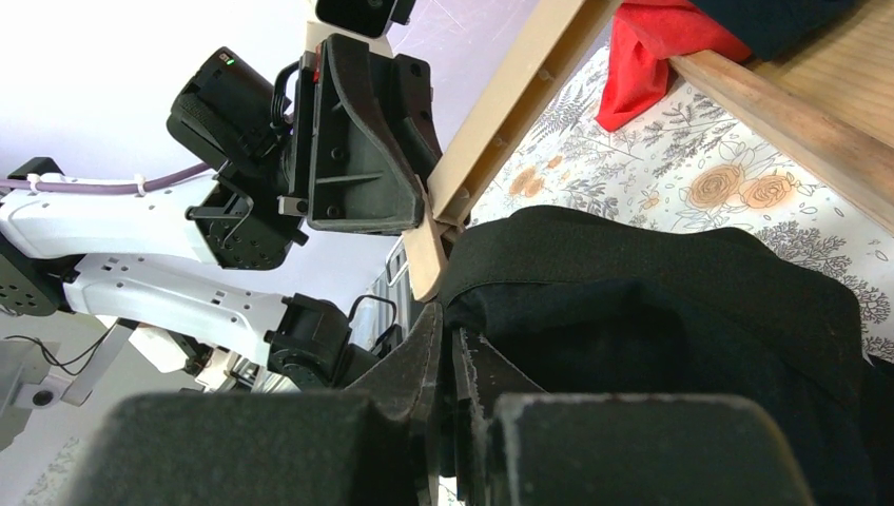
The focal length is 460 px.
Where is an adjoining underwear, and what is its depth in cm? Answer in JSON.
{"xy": [675, 316], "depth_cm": 13.0}
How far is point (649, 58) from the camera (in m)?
0.407
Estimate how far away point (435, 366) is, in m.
0.091
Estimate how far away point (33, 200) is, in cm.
37.1
